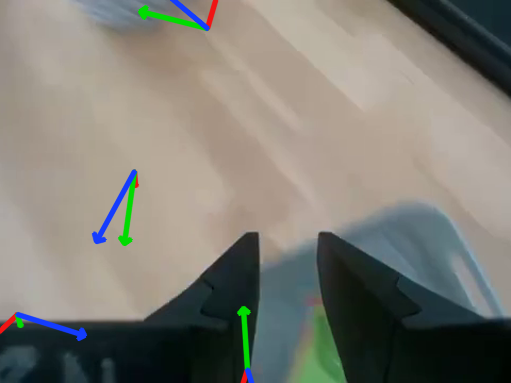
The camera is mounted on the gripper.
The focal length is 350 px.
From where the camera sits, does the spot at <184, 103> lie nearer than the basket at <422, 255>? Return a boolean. false
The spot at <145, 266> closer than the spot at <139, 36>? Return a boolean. true
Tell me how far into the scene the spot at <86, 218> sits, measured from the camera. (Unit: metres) 0.350
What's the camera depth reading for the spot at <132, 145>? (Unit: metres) 0.358
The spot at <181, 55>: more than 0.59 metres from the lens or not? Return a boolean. false
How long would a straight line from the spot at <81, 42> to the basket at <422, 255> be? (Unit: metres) 0.424
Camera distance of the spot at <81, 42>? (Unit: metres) 0.402
